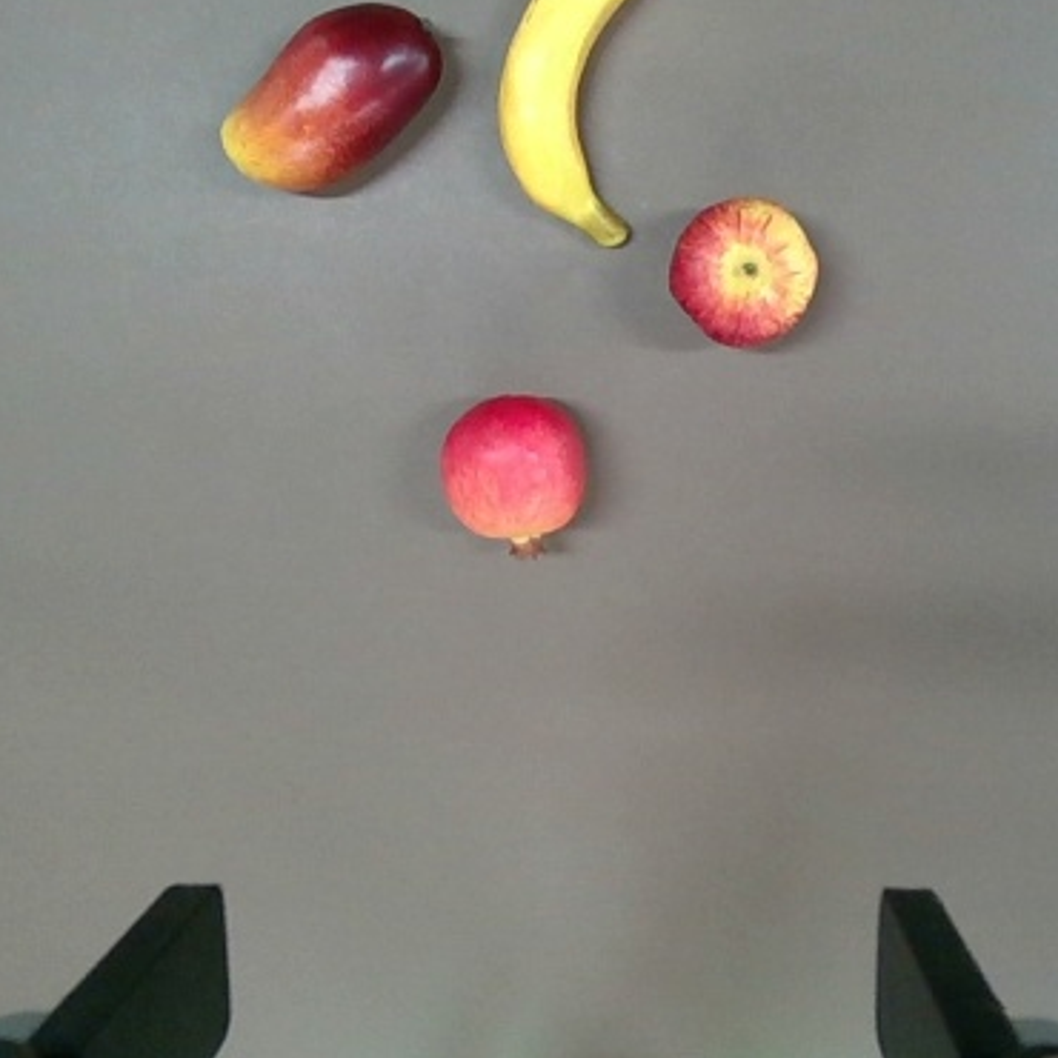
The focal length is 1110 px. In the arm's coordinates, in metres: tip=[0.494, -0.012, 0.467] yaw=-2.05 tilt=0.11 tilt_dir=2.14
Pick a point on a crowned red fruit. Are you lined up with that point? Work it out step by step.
Crowned red fruit: pixel (516, 464)
Where the gripper would land: (650, 480)
Gap right in the image ≈ -0.067 m
Gap up in the image ≈ 0.018 m
Image right, in the arm's axes = (cos(yaw), sin(yaw)) = (cos(-2.05), sin(-2.05)) = (-0.461, -0.887)
Image up, in the arm's axes = (-sin(yaw), cos(yaw)) = (0.887, -0.461)
Move = gap right × image right + gap up × image up = -0.067 × (-0.461, -0.887) + 0.018 × (0.887, -0.461) = (0.047, 0.051) m
New position = tip + move = (0.494, -0.012) + (0.047, 0.051) = (0.541, 0.039) m
Length of the move = √(0.047² + 0.051²) = 0.069 m
Lined up (within 0.02 m)? 0.069 ≥ 0.02, so no
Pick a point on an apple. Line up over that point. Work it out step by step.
Apple: pixel (742, 270)
Where the gripper would land: (650, 480)
Gap right in the image ≈ 0.048 m
Gap up in the image ≈ 0.113 m
Image right, in the arm's axes = (cos(yaw), sin(yaw)) = (cos(-2.05), sin(-2.05)) = (-0.461, -0.887)
Image up, in the arm's axes = (-sin(yaw), cos(yaw)) = (0.887, -0.461)
Move = gap right × image right + gap up × image up = 0.048 × (-0.461, -0.887) + 0.113 × (0.887, -0.461) = (0.078, -0.095) m
New position = tip + move = (0.494, -0.012) + (0.078, -0.095) = (0.572, -0.107) m
Length of the move = √(0.078² + (-0.095)²) = 0.123 m
Lined up before moving (within 0.02 m)? 0.123 ≥ 0.02, so no
